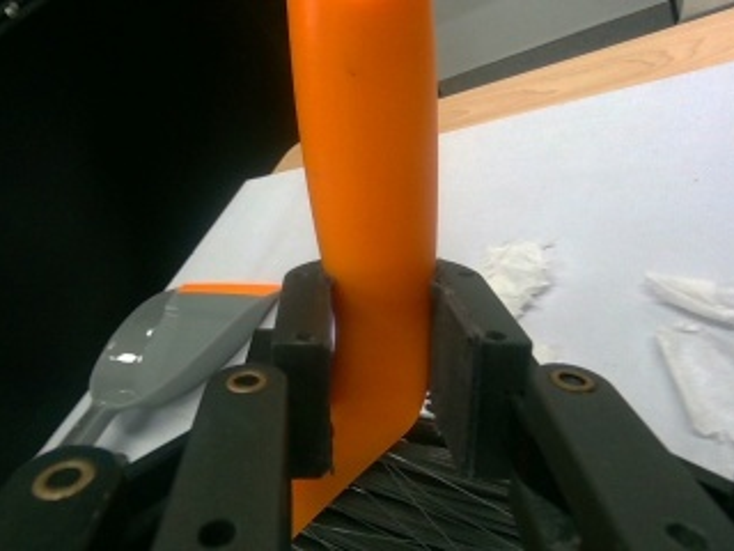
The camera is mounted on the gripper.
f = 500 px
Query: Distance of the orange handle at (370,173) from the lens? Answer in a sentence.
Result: I'd estimate 8.5cm.
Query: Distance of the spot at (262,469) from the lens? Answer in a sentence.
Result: I'd estimate 5.4cm.
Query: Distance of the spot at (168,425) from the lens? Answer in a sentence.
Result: I'd estimate 37.5cm.
